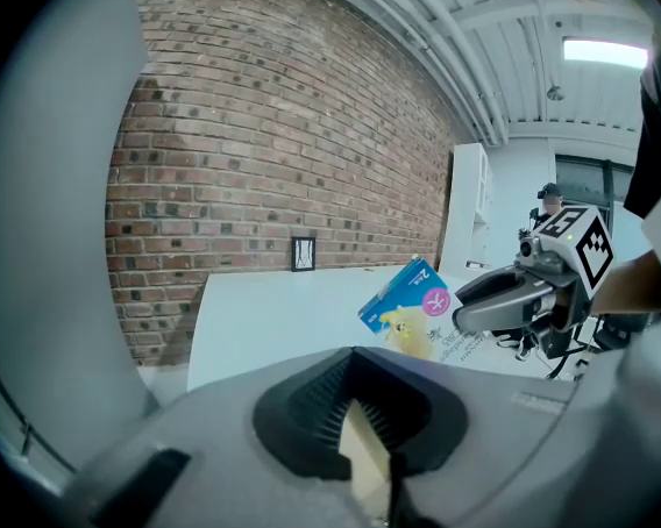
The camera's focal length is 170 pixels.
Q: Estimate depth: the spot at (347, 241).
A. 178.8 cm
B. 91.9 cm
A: B.
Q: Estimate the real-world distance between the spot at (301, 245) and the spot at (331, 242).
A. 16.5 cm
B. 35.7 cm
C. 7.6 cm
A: A.
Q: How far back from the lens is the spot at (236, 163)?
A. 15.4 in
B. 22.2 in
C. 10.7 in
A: B.
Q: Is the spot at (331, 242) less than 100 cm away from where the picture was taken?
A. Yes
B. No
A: A.
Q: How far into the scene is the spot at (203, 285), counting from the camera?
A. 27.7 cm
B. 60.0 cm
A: B.
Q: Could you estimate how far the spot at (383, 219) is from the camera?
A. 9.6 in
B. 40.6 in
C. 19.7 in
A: B.
